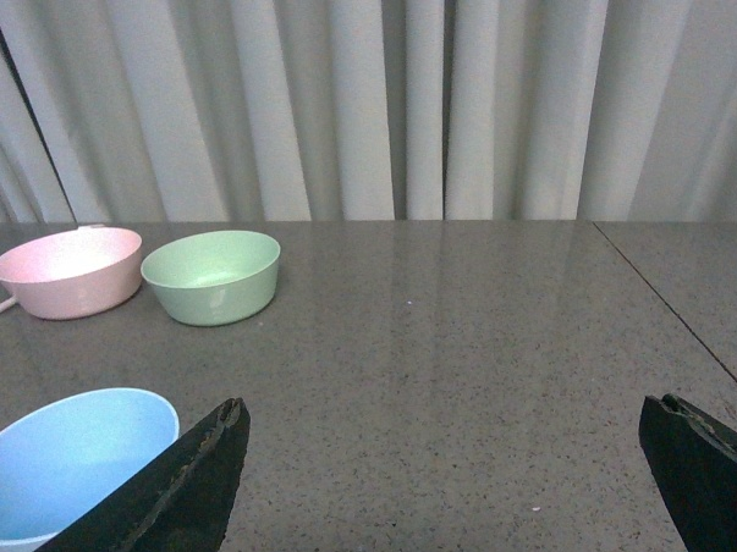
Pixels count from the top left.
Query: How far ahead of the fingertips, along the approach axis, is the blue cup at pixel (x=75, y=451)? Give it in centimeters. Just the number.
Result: 8.3
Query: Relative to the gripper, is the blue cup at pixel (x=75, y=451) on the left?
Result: Yes.
